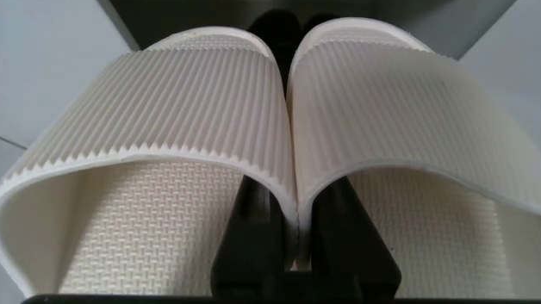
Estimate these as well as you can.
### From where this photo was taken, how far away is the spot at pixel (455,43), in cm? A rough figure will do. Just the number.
22

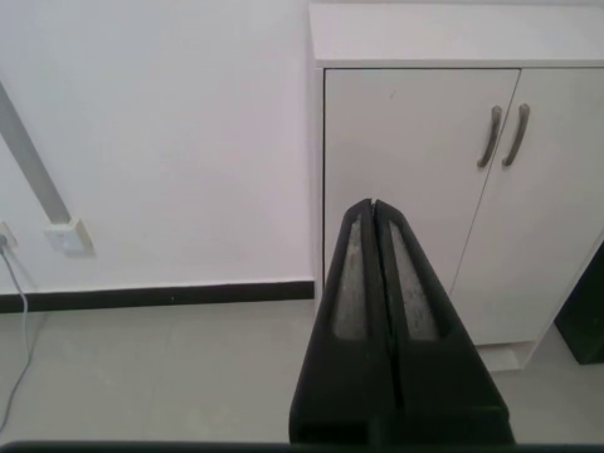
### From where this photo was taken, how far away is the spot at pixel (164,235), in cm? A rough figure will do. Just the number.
117

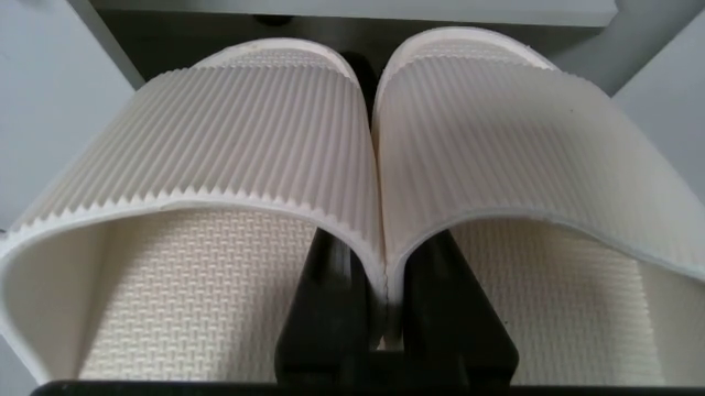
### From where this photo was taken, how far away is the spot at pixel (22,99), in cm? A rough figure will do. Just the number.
23

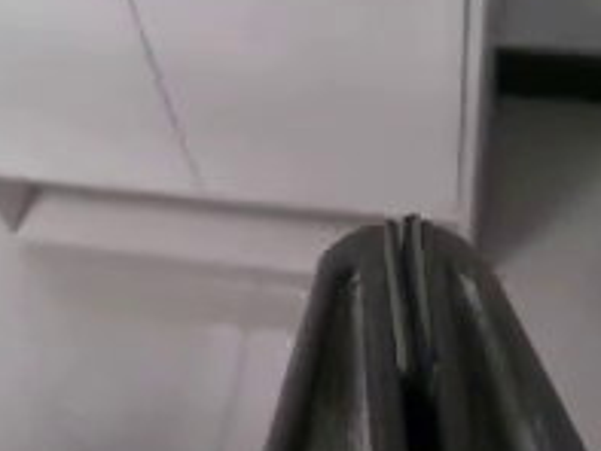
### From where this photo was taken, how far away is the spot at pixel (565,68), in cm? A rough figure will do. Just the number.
128

